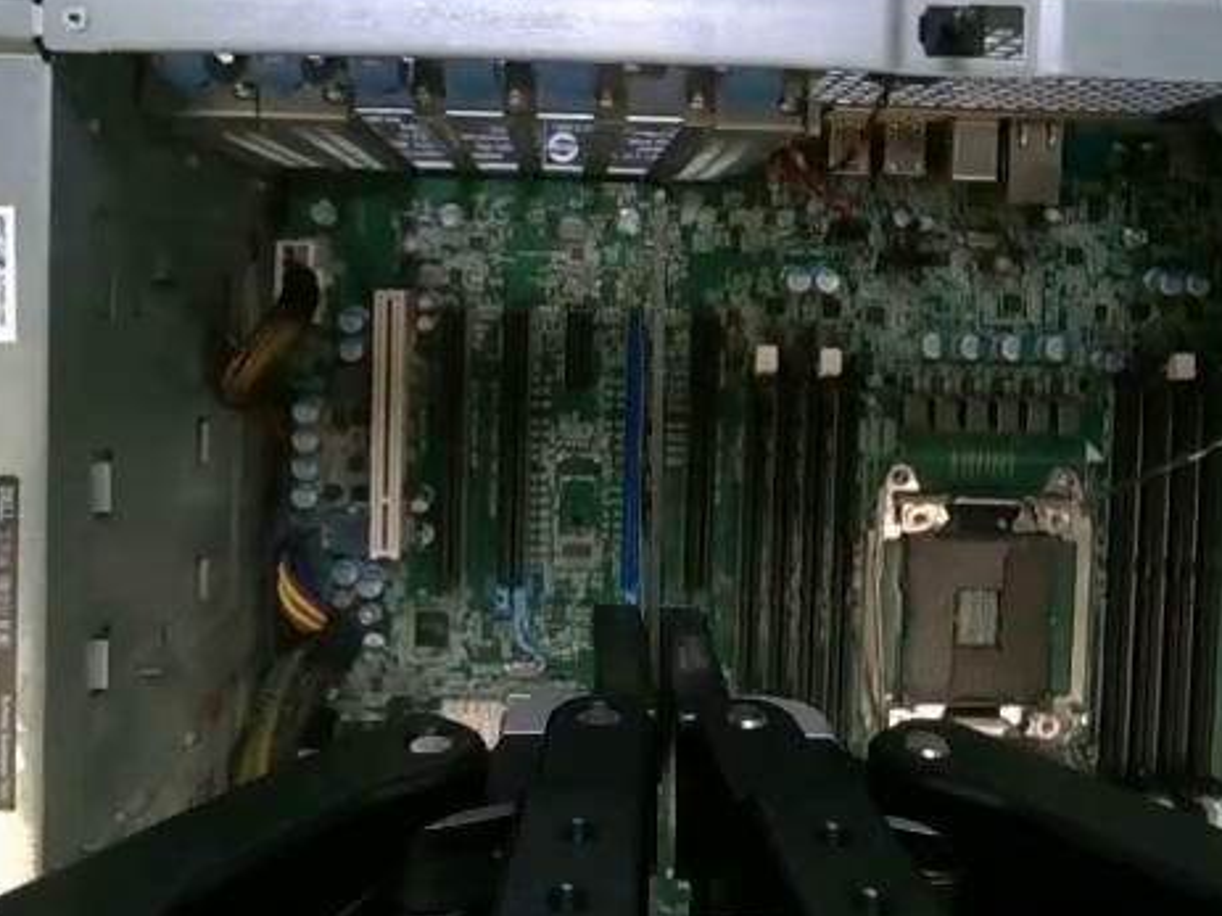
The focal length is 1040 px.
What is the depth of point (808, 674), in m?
0.344
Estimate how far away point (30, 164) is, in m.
0.195
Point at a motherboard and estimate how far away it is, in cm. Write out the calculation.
Position in the image: (798, 399)
Endpoints: (288, 429), (1111, 443)
Size in pixels = √((1111 - 288)² + (443 - 429)²) = 823 px
Actual size ≈ 27.4 cm
Distance from the camera = focal length · actual size / size in pixels = 1040 · 27.4 / 823 = 34.6 cm
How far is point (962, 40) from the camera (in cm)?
19.5
